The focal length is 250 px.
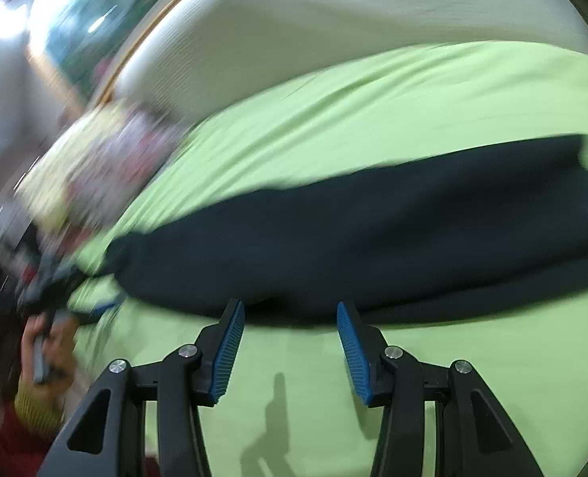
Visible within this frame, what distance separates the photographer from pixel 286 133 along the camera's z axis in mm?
401

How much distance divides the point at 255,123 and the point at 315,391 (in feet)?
1.58

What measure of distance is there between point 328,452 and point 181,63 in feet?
2.42

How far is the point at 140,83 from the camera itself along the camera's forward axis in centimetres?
52.0

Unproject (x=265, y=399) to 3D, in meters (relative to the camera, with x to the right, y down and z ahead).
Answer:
(-0.023, 0.128, 0.165)

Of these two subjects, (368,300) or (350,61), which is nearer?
(368,300)

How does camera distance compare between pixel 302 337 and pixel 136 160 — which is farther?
pixel 136 160

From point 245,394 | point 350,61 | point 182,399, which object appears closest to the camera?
point 182,399

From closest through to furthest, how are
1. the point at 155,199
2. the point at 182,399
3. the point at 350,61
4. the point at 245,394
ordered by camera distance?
the point at 182,399 → the point at 245,394 → the point at 350,61 → the point at 155,199

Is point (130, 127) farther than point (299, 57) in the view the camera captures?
Yes

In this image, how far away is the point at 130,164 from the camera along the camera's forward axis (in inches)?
22.74

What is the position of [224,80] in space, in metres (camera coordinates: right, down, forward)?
(-0.163, -0.376, 0.480)

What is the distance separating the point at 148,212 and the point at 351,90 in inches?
19.89

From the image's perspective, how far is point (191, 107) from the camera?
1.866ft

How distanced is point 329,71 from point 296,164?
27.4 centimetres

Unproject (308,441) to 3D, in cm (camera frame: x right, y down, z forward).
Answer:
(1.0, 14.1, 12.8)

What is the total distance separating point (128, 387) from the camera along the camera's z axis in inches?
2.20

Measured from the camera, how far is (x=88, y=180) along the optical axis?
52.6cm

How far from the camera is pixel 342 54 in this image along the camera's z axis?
0.38 metres

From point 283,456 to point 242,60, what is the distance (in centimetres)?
63.2

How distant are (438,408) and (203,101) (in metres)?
0.70

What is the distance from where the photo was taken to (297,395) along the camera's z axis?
15.8 centimetres

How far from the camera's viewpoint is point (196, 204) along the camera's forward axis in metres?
0.41
